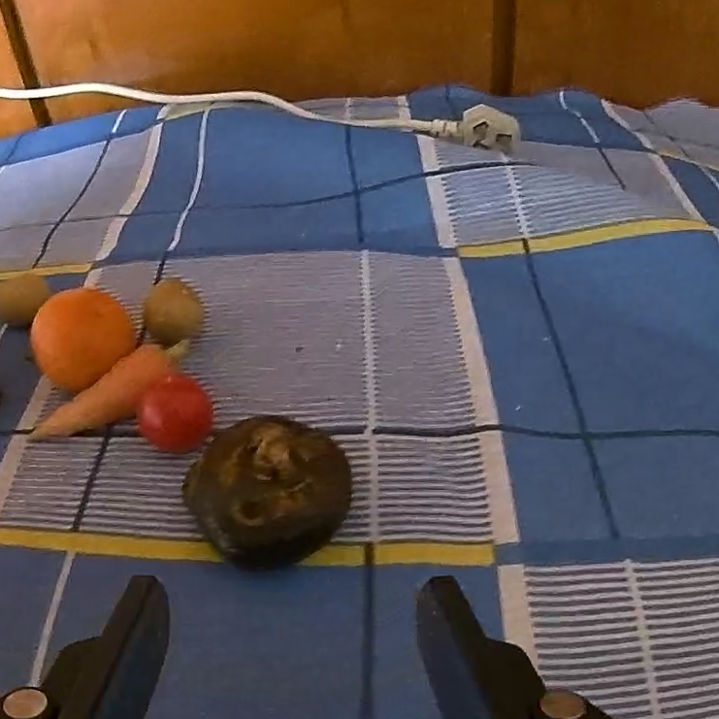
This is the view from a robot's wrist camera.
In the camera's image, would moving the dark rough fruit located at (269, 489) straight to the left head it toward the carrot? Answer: yes
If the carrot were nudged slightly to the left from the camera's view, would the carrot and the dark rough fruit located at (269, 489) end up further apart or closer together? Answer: further apart
